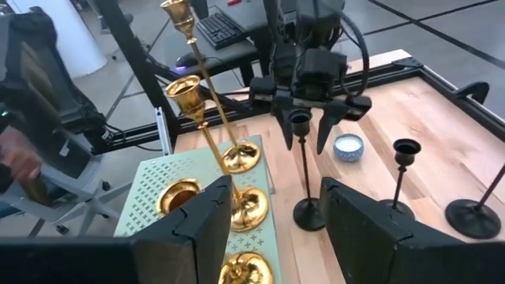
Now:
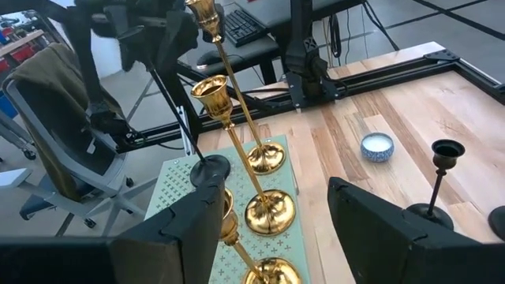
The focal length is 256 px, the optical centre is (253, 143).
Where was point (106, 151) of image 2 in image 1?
[81, 153]
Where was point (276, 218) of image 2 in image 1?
[249, 213]
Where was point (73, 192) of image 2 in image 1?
[44, 196]
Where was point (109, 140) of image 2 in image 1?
[84, 141]
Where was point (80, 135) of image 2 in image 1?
[52, 136]
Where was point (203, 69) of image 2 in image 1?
[182, 70]
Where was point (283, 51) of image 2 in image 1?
[263, 55]
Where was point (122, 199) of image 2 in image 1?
[98, 204]
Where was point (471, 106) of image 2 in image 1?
[433, 110]
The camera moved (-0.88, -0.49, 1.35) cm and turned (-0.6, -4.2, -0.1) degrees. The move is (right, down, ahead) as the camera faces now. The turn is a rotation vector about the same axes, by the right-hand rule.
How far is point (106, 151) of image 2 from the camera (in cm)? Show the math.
Match in image 1: (81, 153)
Lens distortion: small
Without the rotation = (81, 153) rotated by (0.6, 4.2, 0.1) degrees = (107, 150)
Shift in x = 107 − 106 = 1 px, too small to triangulate
Depth by eye ≈ 139.2 cm
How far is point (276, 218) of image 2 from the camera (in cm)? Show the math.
Match in image 1: (249, 213)
Lens distortion: small
Without the rotation = (249, 213) rotated by (0.6, 4.2, 0.1) degrees = (268, 210)
Shift in x = 268 − 276 = -8 px, too small to triangulate
Depth by eye ≈ 30.9 cm
